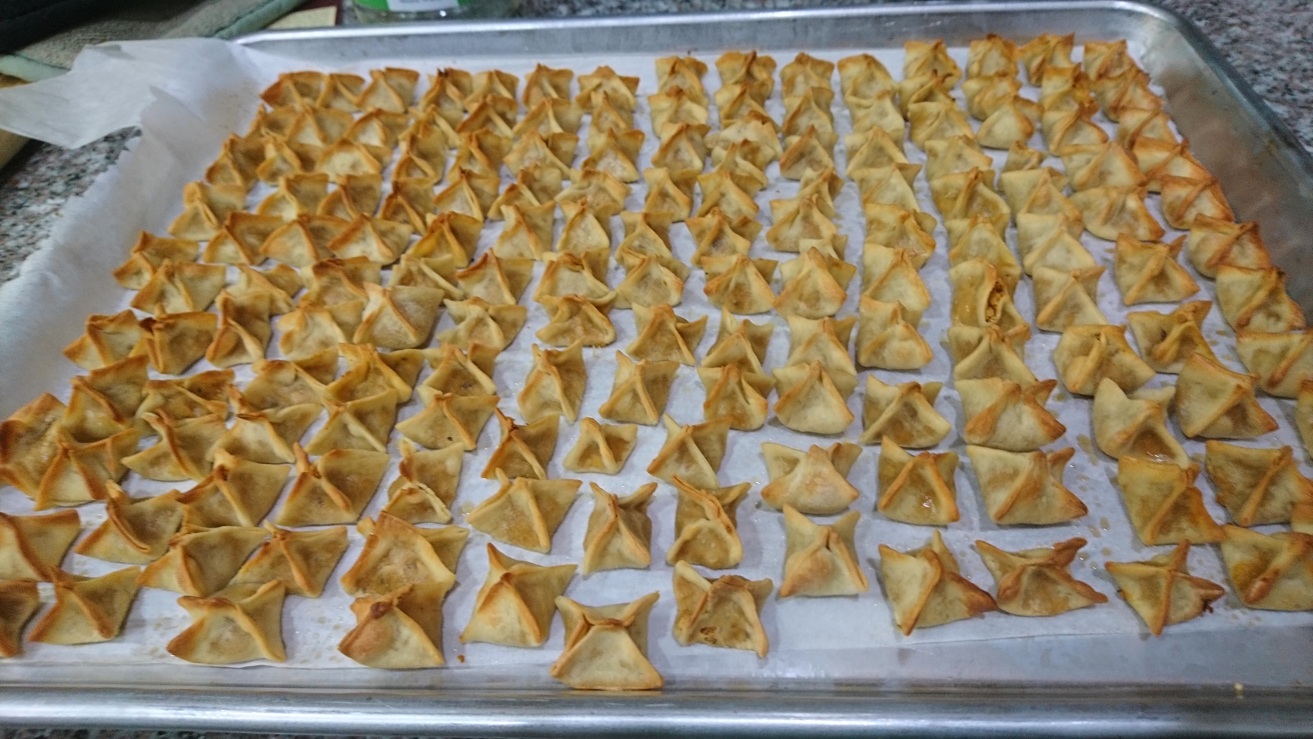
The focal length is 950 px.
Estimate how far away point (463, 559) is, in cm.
35.5
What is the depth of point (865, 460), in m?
0.38
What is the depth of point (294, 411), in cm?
39.1
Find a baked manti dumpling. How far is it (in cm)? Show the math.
Position in the image: (1037, 579)
Edge pixels: (985, 566), (1107, 597)
Size in pixels = √((1107 - 985)² + (597 - 566)²) = 126 px
True size ≈ 4.3 cm
Distance = focal length · true size / size in pixels = 950 · 4.3 / 126 = 32.4 cm
